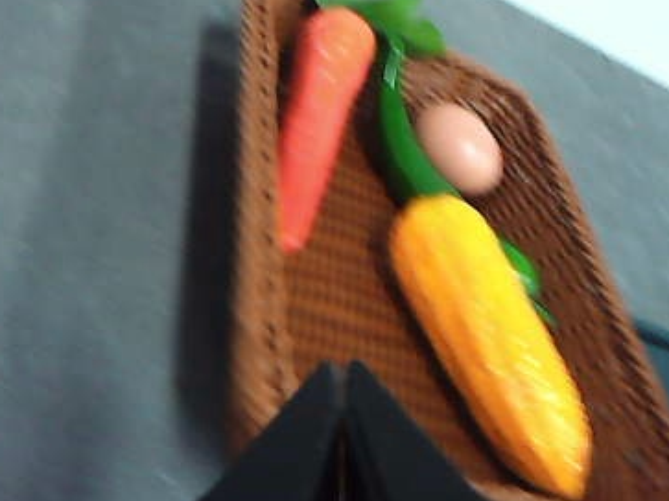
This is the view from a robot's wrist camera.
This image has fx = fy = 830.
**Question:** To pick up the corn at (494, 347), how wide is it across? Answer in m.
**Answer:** 0.044

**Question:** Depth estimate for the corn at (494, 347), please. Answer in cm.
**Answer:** 33.9

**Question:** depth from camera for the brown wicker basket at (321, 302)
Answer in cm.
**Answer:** 36.0

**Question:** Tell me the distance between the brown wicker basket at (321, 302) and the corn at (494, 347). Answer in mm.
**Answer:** 75

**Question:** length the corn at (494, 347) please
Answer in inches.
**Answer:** 5.6

